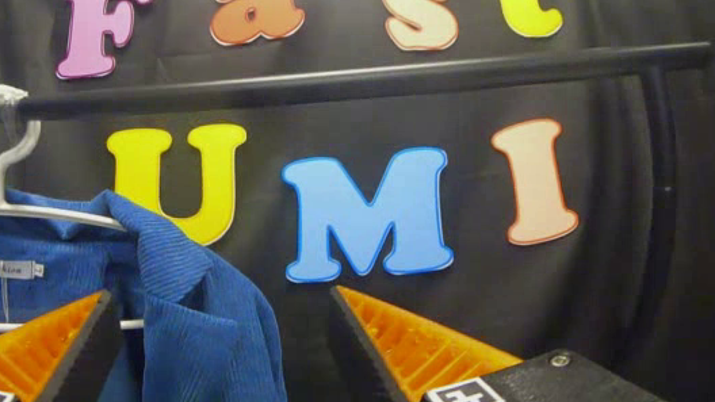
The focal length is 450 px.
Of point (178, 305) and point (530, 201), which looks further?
point (530, 201)

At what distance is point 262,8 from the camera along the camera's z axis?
89.7 cm

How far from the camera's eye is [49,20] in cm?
84.6

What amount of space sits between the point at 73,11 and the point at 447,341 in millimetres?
1209

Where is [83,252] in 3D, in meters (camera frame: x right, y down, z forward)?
(-0.178, 0.049, 0.250)

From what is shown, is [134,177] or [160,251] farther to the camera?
[134,177]

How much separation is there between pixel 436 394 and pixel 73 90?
1.081 metres

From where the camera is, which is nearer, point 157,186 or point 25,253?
point 25,253

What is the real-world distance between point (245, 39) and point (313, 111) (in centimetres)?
25.2

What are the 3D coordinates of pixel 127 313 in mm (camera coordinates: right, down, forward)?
(-149, 97, 264)

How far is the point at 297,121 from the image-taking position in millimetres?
882

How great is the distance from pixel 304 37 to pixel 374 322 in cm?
89.2

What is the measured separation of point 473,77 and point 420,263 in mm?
694

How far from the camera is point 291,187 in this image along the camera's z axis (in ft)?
2.847

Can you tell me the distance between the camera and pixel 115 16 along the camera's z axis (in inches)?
33.92

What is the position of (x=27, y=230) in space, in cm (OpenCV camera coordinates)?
(-20.8, 3.5, 22.5)

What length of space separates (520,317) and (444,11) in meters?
0.785

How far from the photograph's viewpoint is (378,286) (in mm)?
857

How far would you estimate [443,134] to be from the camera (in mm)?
894

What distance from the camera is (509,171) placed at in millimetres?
887

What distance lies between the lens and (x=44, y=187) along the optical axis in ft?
2.658
